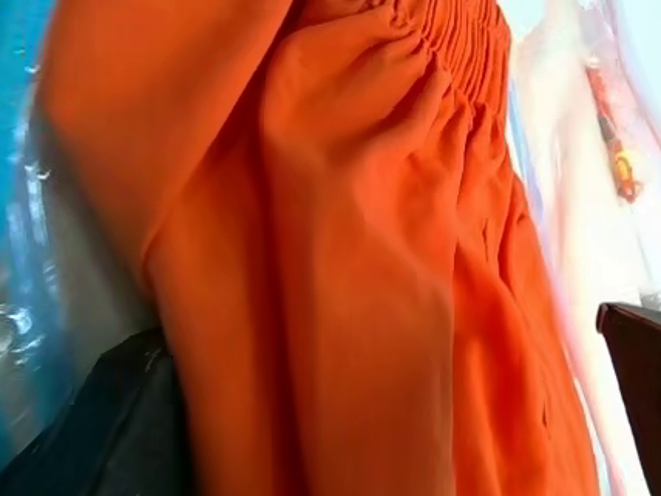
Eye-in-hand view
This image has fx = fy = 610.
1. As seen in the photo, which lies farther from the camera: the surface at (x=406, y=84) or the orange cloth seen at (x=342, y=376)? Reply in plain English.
Given the surface at (x=406, y=84) and the orange cloth seen at (x=342, y=376), the farther one from the lens is the surface at (x=406, y=84).
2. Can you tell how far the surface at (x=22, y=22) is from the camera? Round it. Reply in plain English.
Along the camera's viewing axis, the surface at (x=22, y=22) is 8 cm out.
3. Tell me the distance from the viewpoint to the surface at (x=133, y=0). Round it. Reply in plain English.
The range from the camera to the surface at (x=133, y=0) is 9 cm.
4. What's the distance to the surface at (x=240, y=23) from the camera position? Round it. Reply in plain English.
Looking through the camera, the surface at (x=240, y=23) is about 9 cm away.
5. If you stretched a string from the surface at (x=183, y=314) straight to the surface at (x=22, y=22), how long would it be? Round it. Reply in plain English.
As the crow flies, the surface at (x=183, y=314) to the surface at (x=22, y=22) is 4 cm.
